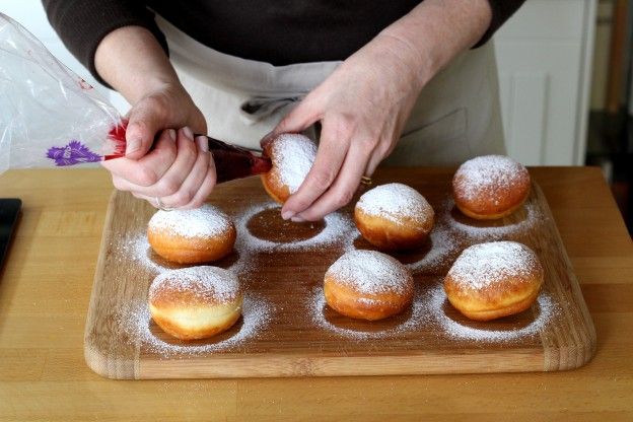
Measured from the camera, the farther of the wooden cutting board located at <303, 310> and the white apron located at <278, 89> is the white apron.
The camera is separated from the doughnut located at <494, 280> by 1058 millimetres.
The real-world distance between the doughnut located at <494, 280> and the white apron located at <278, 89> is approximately 341 millimetres.
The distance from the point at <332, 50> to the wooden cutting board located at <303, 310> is 297 millimetres.
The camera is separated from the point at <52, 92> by 1057 millimetres.
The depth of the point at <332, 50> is 1280 millimetres.
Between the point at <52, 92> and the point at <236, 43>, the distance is 273 millimetres.
